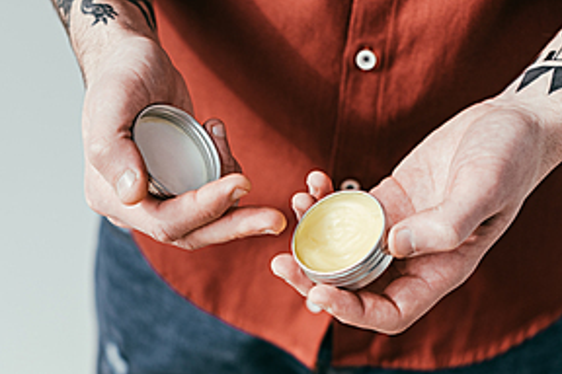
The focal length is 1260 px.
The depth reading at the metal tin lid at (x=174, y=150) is 0.811 m.
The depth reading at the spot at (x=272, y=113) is 0.876 m.
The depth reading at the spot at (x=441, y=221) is 0.721 m.
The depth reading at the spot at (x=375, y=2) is 0.803 m.
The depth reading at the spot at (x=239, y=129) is 0.892 m.
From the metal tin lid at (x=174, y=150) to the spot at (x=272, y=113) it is 0.099 m.
